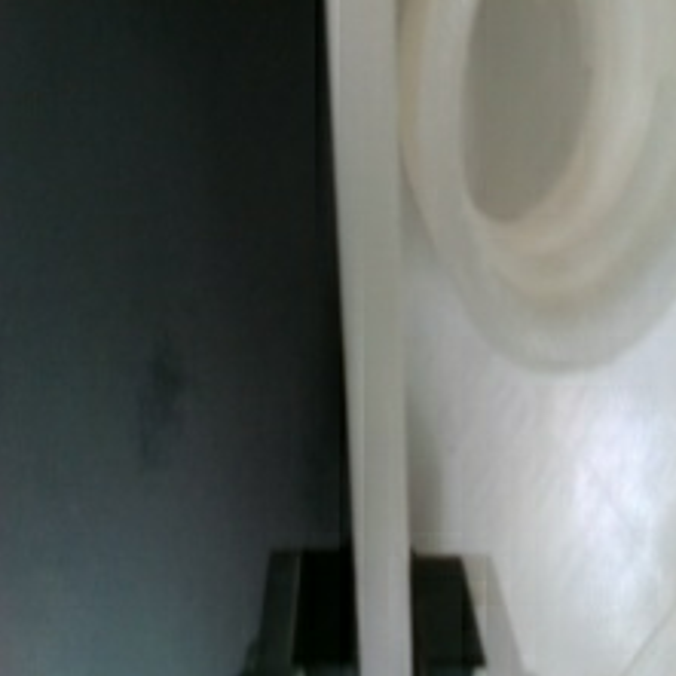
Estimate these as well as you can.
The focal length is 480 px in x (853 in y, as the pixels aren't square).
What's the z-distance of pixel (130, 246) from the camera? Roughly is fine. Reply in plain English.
The camera is 83 mm from pixel (130, 246).
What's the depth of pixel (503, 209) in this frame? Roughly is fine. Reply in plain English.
Roughly 93 mm.
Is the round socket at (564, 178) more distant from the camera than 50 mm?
yep
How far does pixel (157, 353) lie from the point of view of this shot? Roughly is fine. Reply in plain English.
Roughly 87 mm from the viewpoint.
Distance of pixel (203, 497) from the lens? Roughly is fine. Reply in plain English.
It's 93 mm away.
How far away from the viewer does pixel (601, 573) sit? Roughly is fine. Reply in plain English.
Depth: 97 mm.
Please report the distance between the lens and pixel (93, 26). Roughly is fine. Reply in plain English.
Roughly 76 mm.
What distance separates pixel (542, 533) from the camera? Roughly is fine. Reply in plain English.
The depth is 96 mm.
